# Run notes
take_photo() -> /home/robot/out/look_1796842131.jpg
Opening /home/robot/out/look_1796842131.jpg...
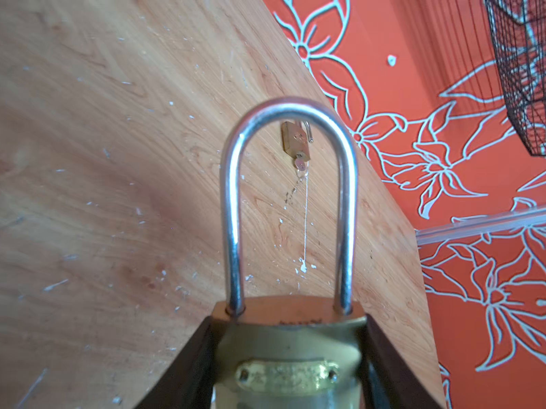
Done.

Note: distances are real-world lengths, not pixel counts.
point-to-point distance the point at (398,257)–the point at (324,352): 56 cm.
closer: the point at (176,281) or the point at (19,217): The point at (19,217).
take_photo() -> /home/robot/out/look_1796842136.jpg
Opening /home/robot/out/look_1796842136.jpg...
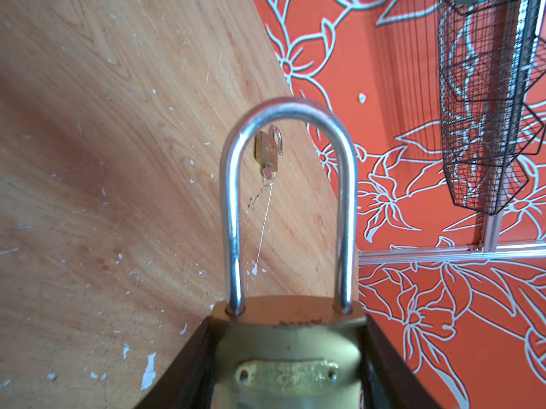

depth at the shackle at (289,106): 7 cm.
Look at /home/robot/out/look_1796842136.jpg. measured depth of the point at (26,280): 13 cm.
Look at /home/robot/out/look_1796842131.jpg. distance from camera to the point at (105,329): 13 cm.
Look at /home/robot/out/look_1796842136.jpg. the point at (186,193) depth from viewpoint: 22 cm.
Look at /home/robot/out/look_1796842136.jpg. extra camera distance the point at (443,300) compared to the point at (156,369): 62 cm.
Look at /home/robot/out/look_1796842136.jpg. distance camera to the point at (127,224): 17 cm.
